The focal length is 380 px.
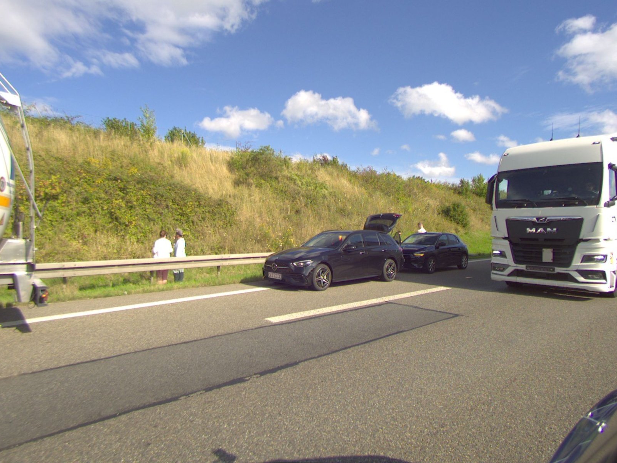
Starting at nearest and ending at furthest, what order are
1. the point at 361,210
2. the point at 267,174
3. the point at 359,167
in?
the point at 267,174 < the point at 361,210 < the point at 359,167

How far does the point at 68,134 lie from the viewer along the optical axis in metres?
18.5

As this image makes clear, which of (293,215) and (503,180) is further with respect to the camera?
(293,215)

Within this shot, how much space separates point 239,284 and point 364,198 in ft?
70.5

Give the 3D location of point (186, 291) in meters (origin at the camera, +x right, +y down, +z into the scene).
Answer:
(-2.81, 1.33, 8.71)

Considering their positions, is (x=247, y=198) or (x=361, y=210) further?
(x=361, y=210)

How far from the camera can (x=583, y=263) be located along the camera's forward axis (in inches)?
345

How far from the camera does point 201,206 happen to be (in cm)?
1583

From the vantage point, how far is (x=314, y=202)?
2300 cm

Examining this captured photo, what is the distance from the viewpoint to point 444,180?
163ft

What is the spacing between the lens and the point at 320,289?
9361 millimetres

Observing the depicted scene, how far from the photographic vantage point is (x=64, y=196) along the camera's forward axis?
12.3 meters

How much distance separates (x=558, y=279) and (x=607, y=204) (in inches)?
71.7

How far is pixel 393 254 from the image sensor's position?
11622mm

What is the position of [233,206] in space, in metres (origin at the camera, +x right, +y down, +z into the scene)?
(-3.46, -1.09, 17.45)

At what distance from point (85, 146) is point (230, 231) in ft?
28.3

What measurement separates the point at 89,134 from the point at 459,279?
18823 mm

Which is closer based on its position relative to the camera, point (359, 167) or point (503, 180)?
point (503, 180)

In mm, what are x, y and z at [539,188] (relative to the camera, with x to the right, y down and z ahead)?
(6526, -1164, 11201)

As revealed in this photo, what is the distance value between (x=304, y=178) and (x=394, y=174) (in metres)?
17.1

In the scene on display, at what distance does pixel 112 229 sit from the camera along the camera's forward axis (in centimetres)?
1277

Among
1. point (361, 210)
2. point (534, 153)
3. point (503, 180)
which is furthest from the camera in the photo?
point (361, 210)

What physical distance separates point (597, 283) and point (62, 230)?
14.4 metres
